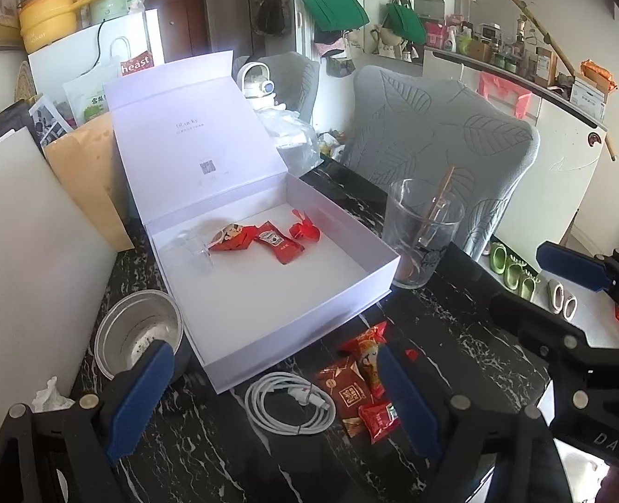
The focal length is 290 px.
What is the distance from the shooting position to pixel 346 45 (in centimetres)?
169.0

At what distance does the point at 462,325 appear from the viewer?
0.296 metres

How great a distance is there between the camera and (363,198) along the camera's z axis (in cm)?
47.8

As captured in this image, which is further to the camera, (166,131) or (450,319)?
(166,131)

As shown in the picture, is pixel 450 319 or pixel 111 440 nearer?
pixel 111 440

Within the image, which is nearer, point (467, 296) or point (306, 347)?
point (306, 347)

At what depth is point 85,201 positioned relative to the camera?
290 mm

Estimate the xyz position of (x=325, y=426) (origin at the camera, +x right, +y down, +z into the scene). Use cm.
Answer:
(1.7, 14.9, 20.9)

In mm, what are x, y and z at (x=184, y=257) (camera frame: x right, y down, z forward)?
(-166, 7, 354)

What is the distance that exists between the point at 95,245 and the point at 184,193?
14.9cm

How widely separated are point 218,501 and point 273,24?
8.300ft

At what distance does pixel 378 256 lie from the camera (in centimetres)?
32.0

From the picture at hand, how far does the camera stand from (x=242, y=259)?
35.6 centimetres

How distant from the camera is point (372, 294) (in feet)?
0.989

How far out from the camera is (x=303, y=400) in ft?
0.738

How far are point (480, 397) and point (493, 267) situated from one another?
1.480 m

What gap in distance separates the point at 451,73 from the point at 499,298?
1759 mm

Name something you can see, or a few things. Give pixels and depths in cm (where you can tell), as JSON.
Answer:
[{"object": "white board", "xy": [4, 260]}, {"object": "red snack packet", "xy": [233, 238], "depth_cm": 33.7}, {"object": "ketchup sachet", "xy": [379, 422], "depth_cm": 20.9}, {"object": "glass mug", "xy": [421, 232]}, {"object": "foil bowl", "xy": [138, 334], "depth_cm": 25.6}, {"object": "red propeller", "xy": [303, 228], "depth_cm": 36.3}]
